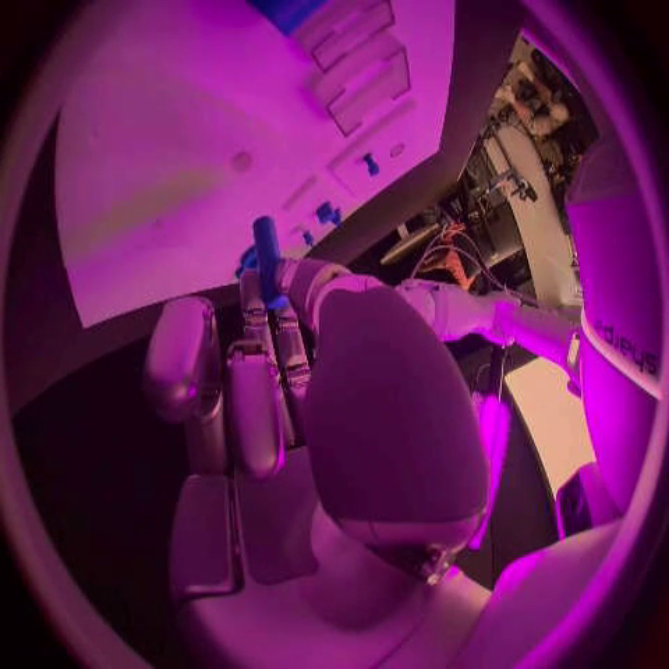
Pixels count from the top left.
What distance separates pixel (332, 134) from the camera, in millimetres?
139 millimetres

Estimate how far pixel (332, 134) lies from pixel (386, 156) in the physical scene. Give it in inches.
4.1 inches

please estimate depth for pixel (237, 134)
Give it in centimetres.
9.5 centimetres

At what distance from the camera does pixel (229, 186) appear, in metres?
0.131 metres

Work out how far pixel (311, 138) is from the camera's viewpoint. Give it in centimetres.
13.4 centimetres

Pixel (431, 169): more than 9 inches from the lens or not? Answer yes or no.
yes

